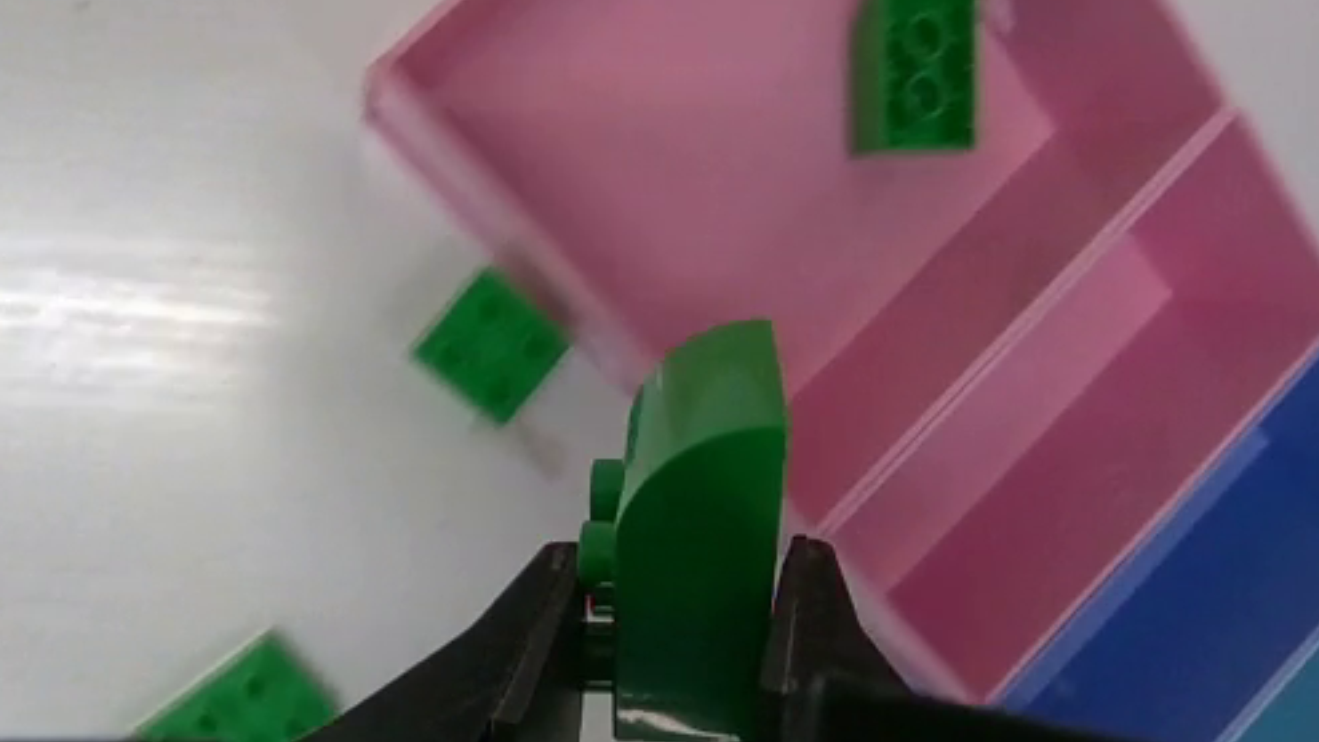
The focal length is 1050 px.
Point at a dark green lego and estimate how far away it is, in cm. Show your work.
Pixel: (917, 22)
Edges: (853, 66), (975, 66)
Apparent size = 975 - 853 = 122 px
Actual size: about 3.5 cm
Distance from the camera = focal length * actual size / apparent size = 1050 * 3.5 / 122 = 30.1 cm
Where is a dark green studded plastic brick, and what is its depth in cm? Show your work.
Pixel: (489, 348)
Edges: (447, 307), (539, 385)
Apparent size = sqrt((539 - 447)^2 + (385 - 307)^2) = 121 px
Actual size: about 3.2 cm
Distance from the camera = focal length * actual size / apparent size = 1050 * 3.2 / 121 = 27.8 cm
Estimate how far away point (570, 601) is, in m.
0.12
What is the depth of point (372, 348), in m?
0.29
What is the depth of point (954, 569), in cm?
33.6
